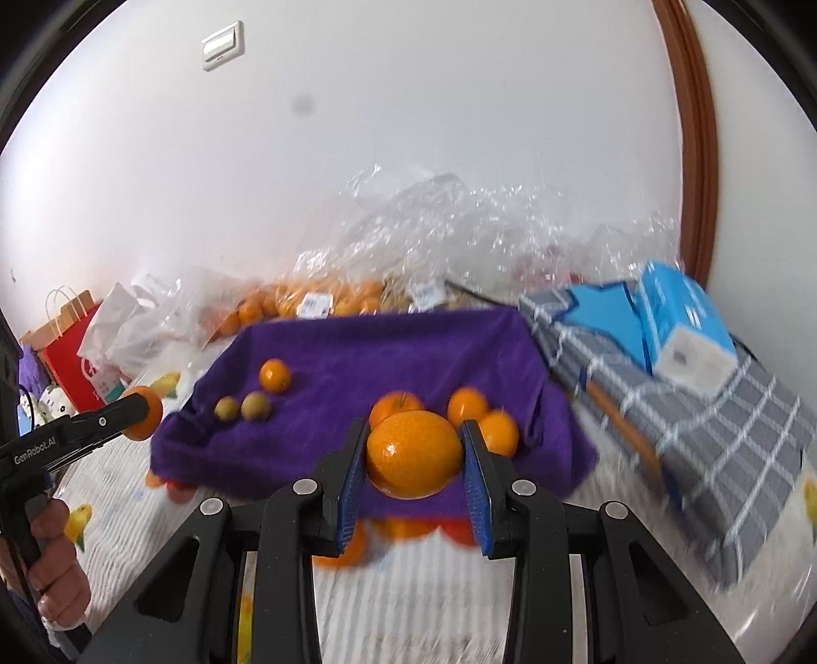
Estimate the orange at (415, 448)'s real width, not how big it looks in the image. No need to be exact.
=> Probably around 32 millimeters.
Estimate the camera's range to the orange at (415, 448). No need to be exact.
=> I'd say 95 millimeters.
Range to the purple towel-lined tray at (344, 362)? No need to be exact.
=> Approximately 331 millimeters.
